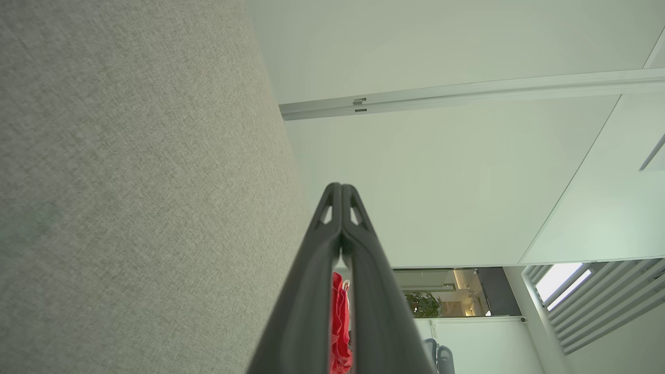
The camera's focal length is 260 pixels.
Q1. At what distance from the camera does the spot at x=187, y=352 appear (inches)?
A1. 6.1 inches

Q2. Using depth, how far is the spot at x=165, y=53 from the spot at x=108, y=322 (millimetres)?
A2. 144 millimetres

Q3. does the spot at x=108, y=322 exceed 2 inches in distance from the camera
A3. yes

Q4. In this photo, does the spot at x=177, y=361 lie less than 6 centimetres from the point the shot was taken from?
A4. no

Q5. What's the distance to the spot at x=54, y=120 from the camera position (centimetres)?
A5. 9.3 centimetres

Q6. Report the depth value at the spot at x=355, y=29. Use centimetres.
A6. 58.5 centimetres

